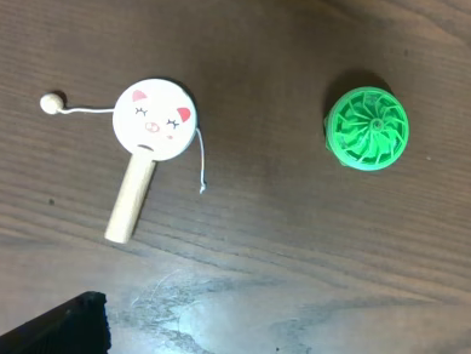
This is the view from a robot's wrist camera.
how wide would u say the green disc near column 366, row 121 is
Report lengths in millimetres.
51 millimetres.
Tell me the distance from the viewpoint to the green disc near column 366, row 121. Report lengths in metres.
0.239 metres.
